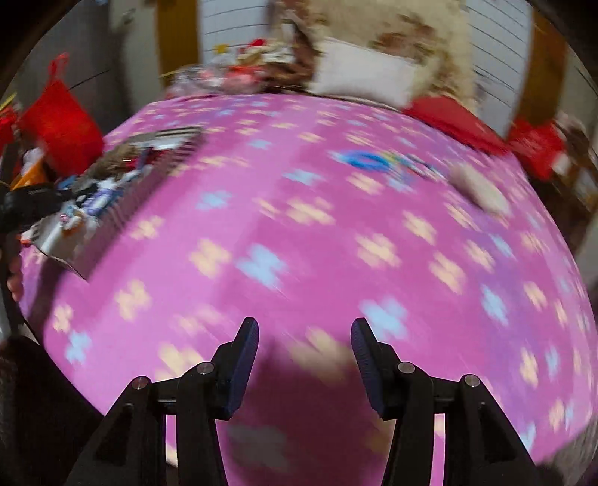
The distance from the camera to the spot at (175, 366) is 5.7 in.
The estimated depth of the spot at (385, 186) from the camera is 11.5 in.
Ranking the spot at (217, 103) and the spot at (261, 133) by depth, the farther comes out as the spot at (217, 103).
From the lens, the spot at (495, 278) is about 8.0 in away.
From where the picture was taken, the spot at (264, 320) is about 6.8 in away.
Measured point to point, the spot at (261, 133) and the spot at (217, 103) are 14.9 in apart.
The distance of the spot at (385, 186) from the spot at (264, 320) is about 9.5 in.
Looking through the camera, the spot at (168, 322) is about 6.6 in away.
